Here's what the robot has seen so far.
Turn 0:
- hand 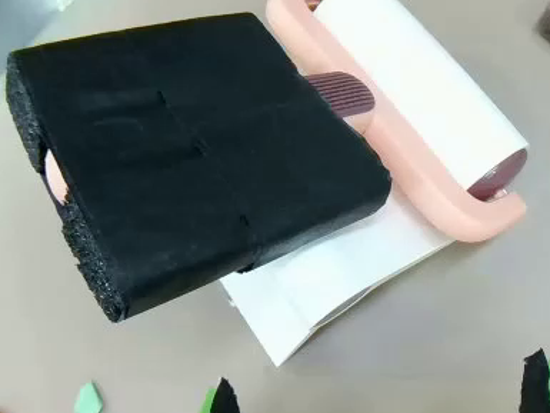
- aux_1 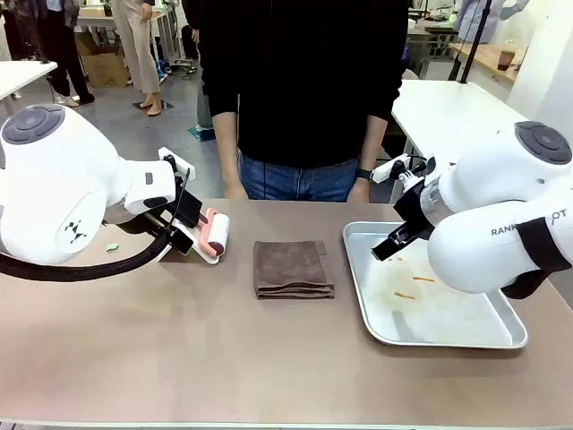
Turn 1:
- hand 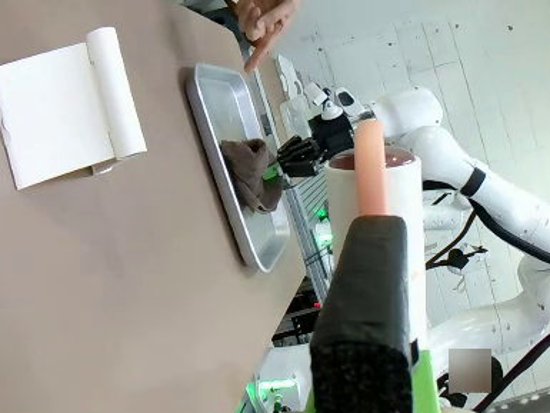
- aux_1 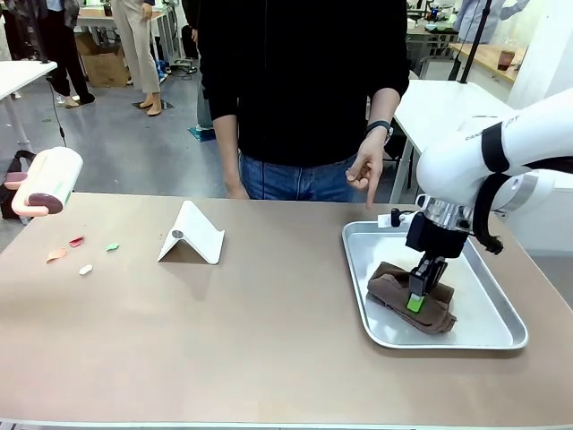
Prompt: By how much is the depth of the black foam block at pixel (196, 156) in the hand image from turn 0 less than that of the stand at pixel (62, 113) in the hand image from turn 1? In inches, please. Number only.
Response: 10.5

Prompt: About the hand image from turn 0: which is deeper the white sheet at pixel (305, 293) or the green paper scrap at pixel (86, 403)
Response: green paper scrap

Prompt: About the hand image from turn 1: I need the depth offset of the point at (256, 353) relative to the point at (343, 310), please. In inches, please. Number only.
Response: 26.8

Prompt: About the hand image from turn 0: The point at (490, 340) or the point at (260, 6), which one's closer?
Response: point at (490, 340)

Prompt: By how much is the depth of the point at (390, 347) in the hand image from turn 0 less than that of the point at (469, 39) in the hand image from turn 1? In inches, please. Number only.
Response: 128.1

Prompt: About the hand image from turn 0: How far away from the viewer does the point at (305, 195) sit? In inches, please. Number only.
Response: 5.3

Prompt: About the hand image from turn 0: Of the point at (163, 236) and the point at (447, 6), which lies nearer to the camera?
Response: point at (163, 236)

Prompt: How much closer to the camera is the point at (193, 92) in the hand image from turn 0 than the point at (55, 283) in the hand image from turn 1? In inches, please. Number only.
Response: 10.2

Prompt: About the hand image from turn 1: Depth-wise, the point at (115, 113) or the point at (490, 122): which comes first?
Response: point at (115, 113)

